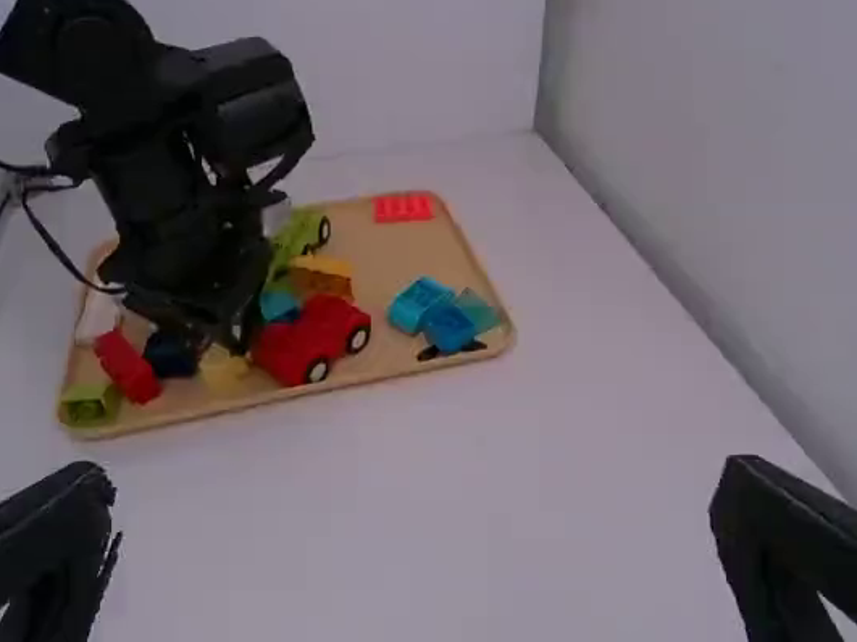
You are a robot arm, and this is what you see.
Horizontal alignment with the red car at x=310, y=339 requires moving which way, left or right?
left
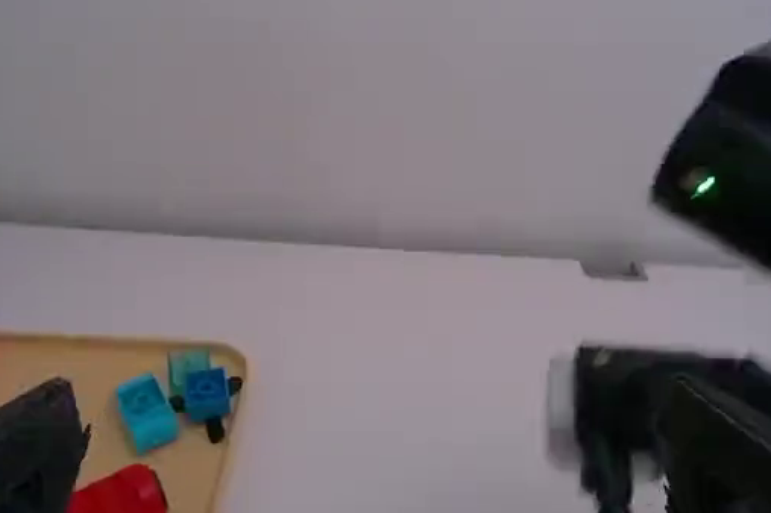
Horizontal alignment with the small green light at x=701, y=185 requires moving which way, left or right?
right
